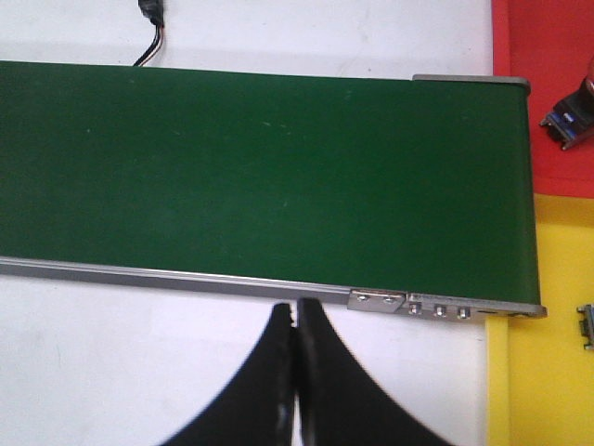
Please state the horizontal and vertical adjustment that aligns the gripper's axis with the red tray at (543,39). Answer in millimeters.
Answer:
216 mm right and 71 mm up
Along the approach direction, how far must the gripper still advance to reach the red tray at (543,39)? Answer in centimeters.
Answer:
34.1 cm
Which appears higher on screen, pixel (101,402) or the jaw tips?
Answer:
the jaw tips
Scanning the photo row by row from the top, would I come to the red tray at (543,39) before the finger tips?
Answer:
yes
